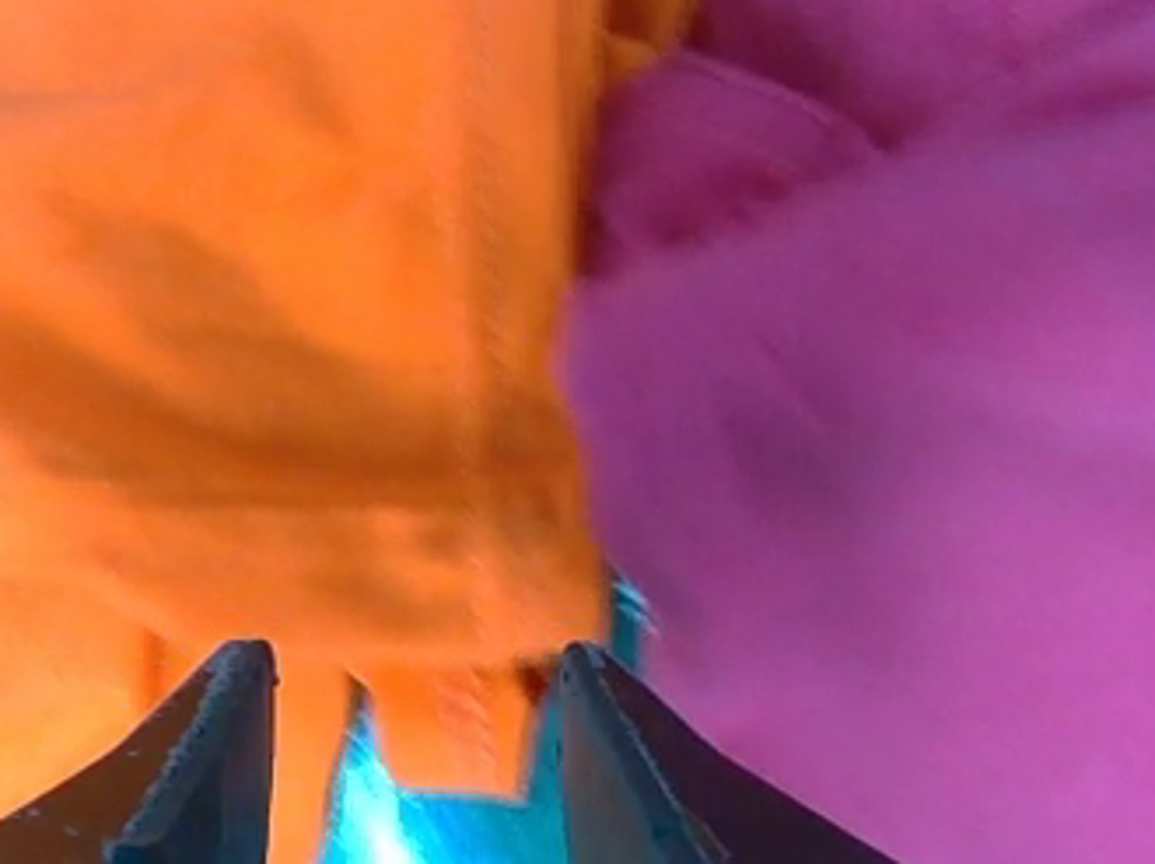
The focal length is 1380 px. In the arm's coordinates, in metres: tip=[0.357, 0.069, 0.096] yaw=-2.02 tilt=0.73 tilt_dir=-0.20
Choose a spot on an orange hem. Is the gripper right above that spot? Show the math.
Orange hem: at (446, 662)
Going straight down, the gripper lands at: (472, 598)
Offset right in the picture: about -0.004 m
Offset up in the picture: about -0.011 m
Picture right, in the arm's axes = (cos(yaw), sin(yaw)) = (cos(-2.02), sin(-2.02)) = (-0.434, -0.901)
Picture up, in the arm's axes = (-sin(yaw), cos(yaw)) = (0.901, -0.434)
Move = offset right * picture right + offset up * picture up = -0.004 * (-0.434, -0.901) + (-0.011) * (0.901, -0.434) = (-0.008, 0.008) m
New position = tip + move = (0.357, 0.069) + (-0.008, 0.008) = (0.349, 0.077) m
Length of the move = sqrt((-0.008)^2 + 0.008^2) = 0.011 m
Lined up (within 0.02 m)? 0.011 < 0.02, so yes
